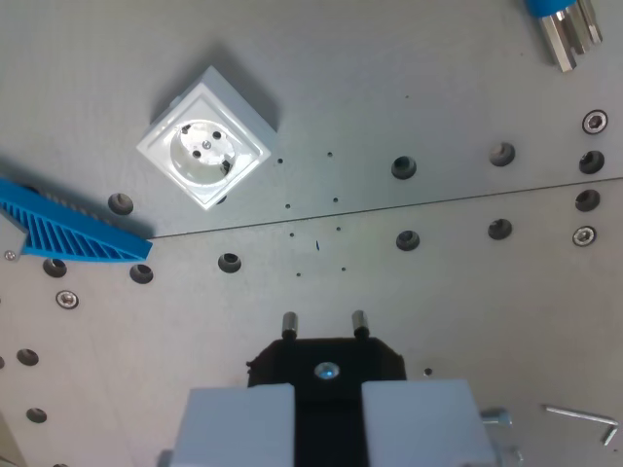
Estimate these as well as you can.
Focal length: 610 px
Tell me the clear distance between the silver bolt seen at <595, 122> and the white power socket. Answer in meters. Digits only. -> 0.21
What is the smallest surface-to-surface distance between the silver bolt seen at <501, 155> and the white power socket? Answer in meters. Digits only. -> 0.15
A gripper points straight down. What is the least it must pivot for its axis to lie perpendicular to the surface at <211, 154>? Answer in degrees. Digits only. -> 4
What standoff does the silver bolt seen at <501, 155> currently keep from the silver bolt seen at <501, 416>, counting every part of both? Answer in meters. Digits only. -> 0.23
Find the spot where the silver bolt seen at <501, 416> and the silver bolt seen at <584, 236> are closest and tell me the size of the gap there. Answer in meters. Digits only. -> 0.16
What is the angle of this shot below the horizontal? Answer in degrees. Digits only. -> 63
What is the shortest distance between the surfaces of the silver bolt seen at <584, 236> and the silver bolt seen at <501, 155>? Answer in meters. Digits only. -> 0.08
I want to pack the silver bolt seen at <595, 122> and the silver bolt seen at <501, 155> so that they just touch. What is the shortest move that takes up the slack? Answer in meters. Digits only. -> 0.05
